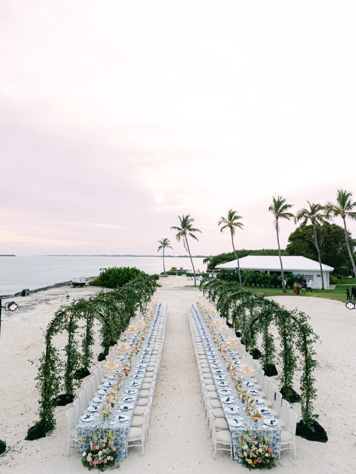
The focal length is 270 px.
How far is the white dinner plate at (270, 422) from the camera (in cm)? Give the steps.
Endpoints: (262, 423), (277, 422)
Real span ~ 35.0 cm
Span in the image = sqrt((277 - 262)**2 + (423 - 422)**2) = 15 px
Depth = focal length * real span / span in the image = 270 * 35.0 / 15 = 630.0 cm
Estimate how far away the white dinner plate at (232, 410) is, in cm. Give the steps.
Endpoints: (224, 410), (239, 409)
Real span ~ 39.0 cm
Span in the image = sqrt((239 - 224)**2 + (410 - 409)**2) = 15 px
Depth = focal length * real span / span in the image = 270 * 39.0 / 15 = 702.0 cm
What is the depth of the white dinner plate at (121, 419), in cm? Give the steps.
Endpoints: (114, 421), (128, 416)
Real span ~ 38.7 cm
Span in the image = sqrt((128 - 114)**2 + (421 - 416)**2) = 15 px
Depth = focal length * real span / span in the image = 270 * 38.7 / 15 = 696.6 cm
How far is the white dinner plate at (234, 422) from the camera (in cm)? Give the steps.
Endpoints: (227, 420), (242, 422)
Real span ~ 37.8 cm
Span in the image = sqrt((242 - 227)**2 + (422 - 420)**2) = 15 px
Depth = focal length * real span / span in the image = 270 * 37.8 / 15 = 680.4 cm
